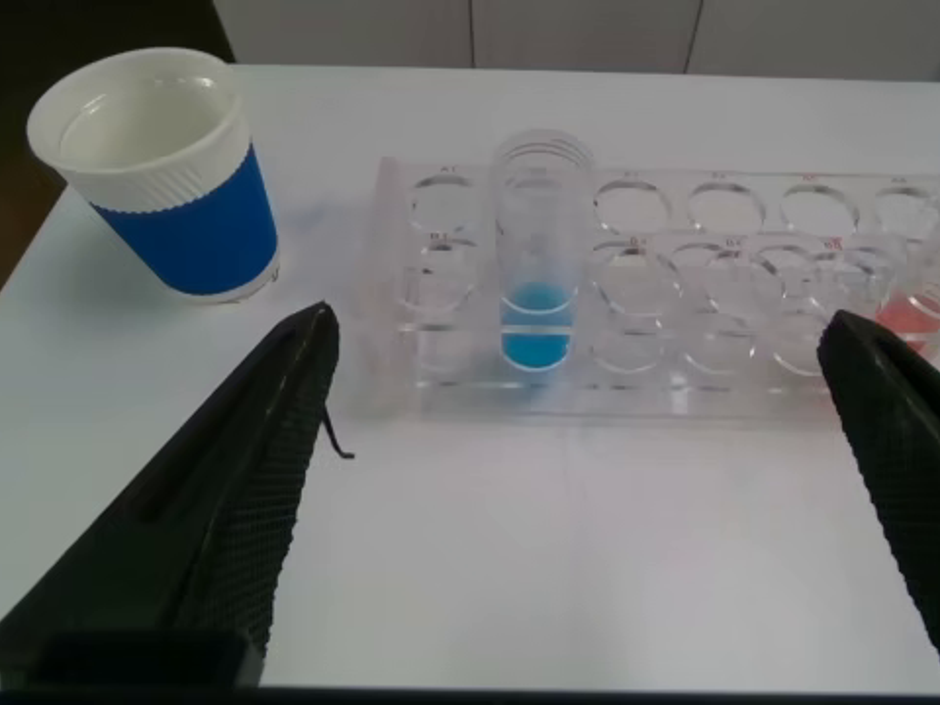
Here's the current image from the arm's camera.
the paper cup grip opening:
7.1 cm.
